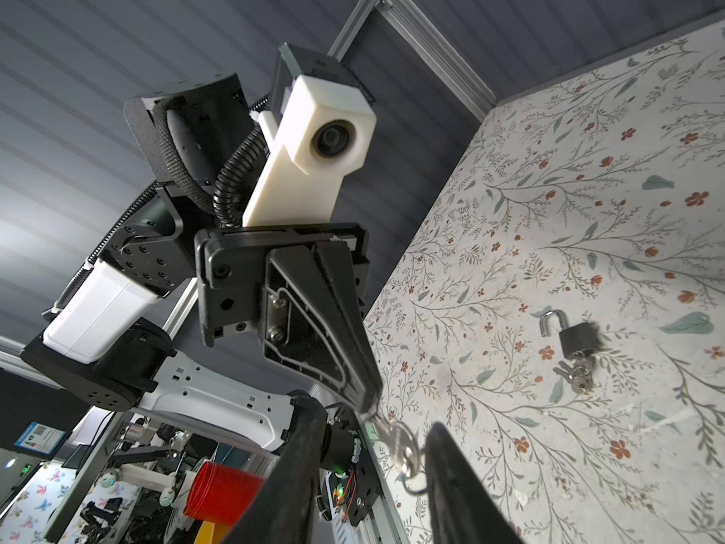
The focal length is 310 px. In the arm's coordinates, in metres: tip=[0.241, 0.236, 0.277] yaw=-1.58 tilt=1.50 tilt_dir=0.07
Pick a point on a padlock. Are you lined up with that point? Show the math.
Padlock: at (577, 337)
Spot straight below the gripper: below the image
Error right in the image: about 0.033 m
Error up in the image: about 0.173 m
Image right, in the arm's axes = (cos(yaw), sin(yaw)) = (cos(-1.58), sin(-1.58)) = (-0.009, -1.000)
Image up, in the arm's axes = (-sin(yaw), cos(yaw)) = (1.000, -0.009)
Move = error right * image right + error up * image up = 0.033 * (-0.009, -1.000) + 0.173 * (1.000, -0.009) = (0.173, -0.035) m
Target = tip + move = (0.241, 0.236) + (0.173, -0.035) = (0.414, 0.201) m
Distance to move = sqrt(0.173^2 + (-0.035)^2) = 0.177 m
Lined up (within 0.02 m)? 0.177 >= 0.02, so no
